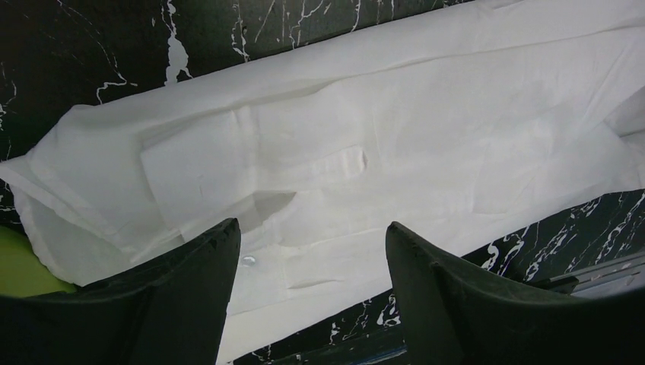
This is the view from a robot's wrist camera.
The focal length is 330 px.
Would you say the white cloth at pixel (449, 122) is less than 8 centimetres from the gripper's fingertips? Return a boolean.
False

